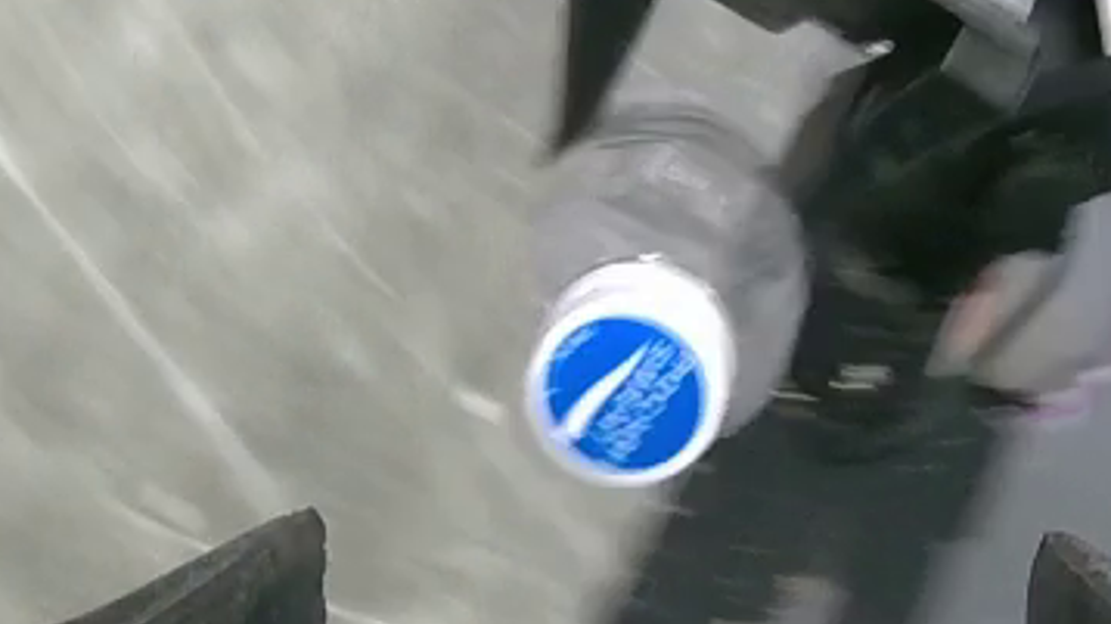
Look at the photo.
Prompt: Any idea how wide the bottle cap at (628,377) is in mm? Roughly is fine. Tell me briefly.
Response: A grasp on the bottle cap at (628,377) requires a jaw opening of about 30 mm.

Prompt: What distance separates the bottle cap at (628,377) from the camera in mm? Roughly is fine. Tell me briefly.
Response: The distance from the camera to the bottle cap at (628,377) is 180 mm.

